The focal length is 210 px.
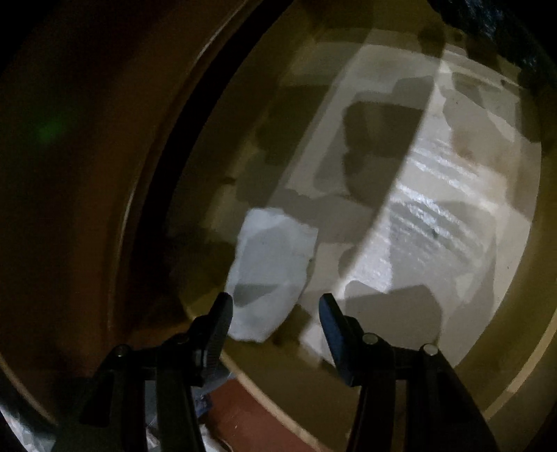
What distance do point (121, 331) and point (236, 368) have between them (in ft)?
0.262

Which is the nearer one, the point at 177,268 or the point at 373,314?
the point at 373,314

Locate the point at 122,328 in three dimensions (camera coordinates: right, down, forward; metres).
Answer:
(-0.100, 0.058, 0.105)

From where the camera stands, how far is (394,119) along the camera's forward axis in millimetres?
120

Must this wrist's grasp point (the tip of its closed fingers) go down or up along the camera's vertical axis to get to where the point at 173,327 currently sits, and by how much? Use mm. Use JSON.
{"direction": "down", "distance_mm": 30}

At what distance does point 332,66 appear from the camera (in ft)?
0.491

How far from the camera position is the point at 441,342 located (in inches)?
3.64

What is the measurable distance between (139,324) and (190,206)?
11.7 cm

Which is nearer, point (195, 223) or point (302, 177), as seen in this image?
point (302, 177)

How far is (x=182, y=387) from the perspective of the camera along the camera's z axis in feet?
0.166

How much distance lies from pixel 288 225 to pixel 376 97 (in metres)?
0.128

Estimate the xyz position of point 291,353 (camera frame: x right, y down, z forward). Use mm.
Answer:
(12, 87, 147)

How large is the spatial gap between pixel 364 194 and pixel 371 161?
2.5cm

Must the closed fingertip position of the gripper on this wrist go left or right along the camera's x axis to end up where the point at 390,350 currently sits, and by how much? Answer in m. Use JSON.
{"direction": "right", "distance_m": 0.044}

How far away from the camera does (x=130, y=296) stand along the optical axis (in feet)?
0.438

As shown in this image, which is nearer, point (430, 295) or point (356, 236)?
point (430, 295)

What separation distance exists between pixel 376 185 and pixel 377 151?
0.084ft

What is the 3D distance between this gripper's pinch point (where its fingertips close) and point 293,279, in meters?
0.028

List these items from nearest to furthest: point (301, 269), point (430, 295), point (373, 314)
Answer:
1. point (430, 295)
2. point (373, 314)
3. point (301, 269)

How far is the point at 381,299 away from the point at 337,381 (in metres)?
0.073

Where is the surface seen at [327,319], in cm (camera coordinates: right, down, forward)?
(2.6, 4.0, 10.1)

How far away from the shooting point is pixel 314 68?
16.1 cm

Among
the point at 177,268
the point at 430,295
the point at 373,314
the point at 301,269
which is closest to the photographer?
the point at 430,295

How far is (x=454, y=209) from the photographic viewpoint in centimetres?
9.7

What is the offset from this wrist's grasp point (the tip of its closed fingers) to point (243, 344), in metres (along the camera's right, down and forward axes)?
(-0.022, 0.039, 0.008)

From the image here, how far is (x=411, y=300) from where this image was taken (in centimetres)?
10.9

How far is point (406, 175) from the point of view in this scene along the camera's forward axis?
0.383ft
